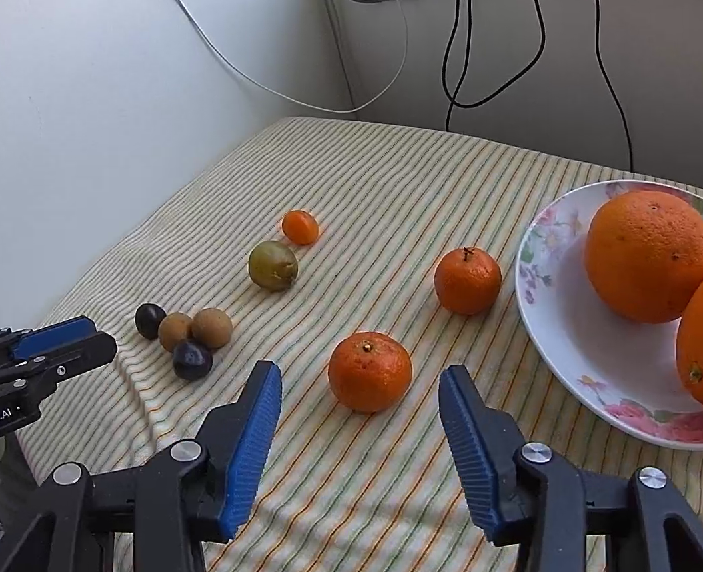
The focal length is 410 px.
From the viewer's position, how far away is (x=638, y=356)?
0.169 m

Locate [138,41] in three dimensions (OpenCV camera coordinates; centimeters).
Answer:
(-22.0, -24.9, 32.5)

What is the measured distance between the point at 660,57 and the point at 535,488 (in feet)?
1.445

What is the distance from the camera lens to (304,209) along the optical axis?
0.336m

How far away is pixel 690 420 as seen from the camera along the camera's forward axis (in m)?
0.126

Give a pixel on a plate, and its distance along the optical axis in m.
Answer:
(554, 262), 0.207 m

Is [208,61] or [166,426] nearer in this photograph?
[166,426]

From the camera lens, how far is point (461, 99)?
460 millimetres

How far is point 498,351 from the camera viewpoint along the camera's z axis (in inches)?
8.06

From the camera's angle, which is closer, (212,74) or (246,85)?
(212,74)

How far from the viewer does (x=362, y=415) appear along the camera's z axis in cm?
19.6

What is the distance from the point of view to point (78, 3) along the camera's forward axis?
0.255 metres

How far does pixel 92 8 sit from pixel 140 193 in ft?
0.688

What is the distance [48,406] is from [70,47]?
32.0 centimetres

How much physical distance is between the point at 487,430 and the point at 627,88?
1.421 feet

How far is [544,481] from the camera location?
65mm

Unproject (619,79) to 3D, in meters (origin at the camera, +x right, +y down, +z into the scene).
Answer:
(0.285, -0.217, 0.328)

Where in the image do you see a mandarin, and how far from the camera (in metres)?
[370, 372], 0.179 metres

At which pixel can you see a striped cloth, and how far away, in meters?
[354,549], 0.149 meters

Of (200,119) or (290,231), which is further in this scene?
(200,119)
